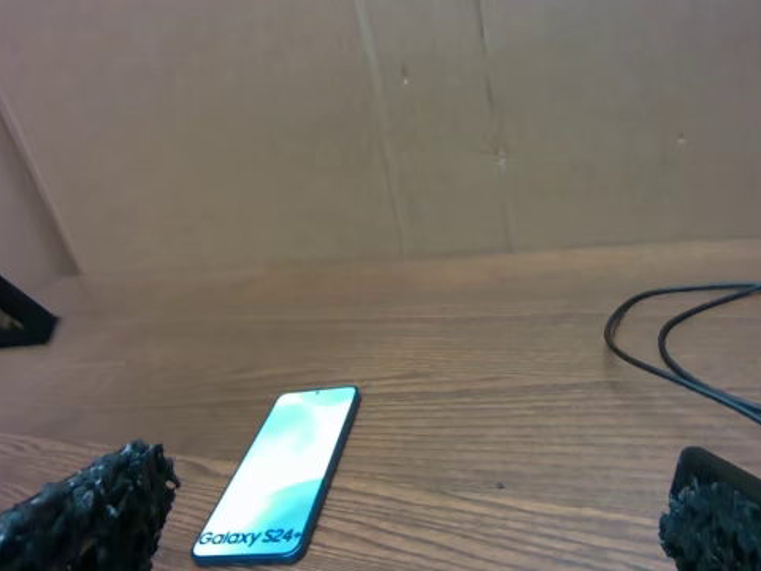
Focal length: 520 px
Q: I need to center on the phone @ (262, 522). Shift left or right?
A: Left.
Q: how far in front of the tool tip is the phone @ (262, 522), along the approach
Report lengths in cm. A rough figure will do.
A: 16 cm.
